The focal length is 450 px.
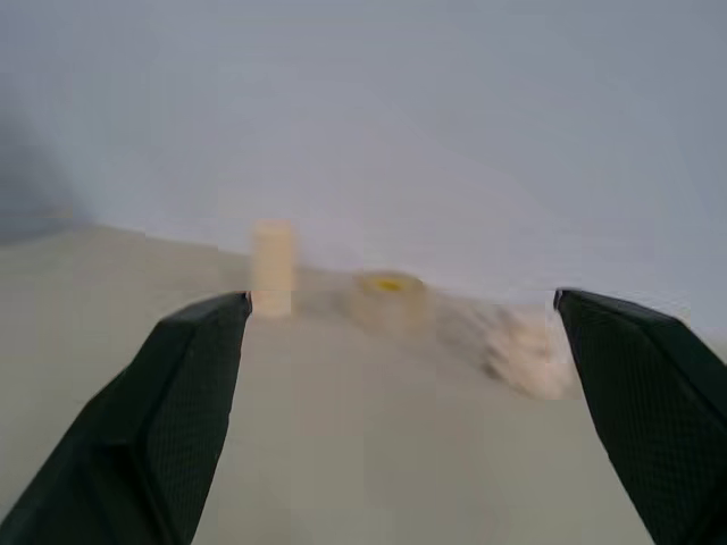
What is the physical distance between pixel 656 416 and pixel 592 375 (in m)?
0.021

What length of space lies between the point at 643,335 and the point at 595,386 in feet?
0.066

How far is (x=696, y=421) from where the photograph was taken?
60mm

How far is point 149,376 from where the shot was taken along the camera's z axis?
6.3cm

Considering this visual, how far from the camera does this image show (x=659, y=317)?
0.076 metres

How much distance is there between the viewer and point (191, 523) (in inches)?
2.74

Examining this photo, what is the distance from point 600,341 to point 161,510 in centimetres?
8.0

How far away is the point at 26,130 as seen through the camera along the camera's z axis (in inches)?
34.61

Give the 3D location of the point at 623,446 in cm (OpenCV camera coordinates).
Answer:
(4.7, 3.1, 7.8)

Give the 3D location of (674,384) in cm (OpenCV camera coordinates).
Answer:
(4.6, 1.6, 6.4)

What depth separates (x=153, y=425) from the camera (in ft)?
0.190

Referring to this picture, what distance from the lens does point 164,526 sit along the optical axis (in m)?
0.063

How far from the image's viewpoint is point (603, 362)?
84mm

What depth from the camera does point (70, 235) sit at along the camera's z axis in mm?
858

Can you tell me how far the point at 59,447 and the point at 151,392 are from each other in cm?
1.2

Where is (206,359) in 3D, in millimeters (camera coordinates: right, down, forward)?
(-25, 15, 75)
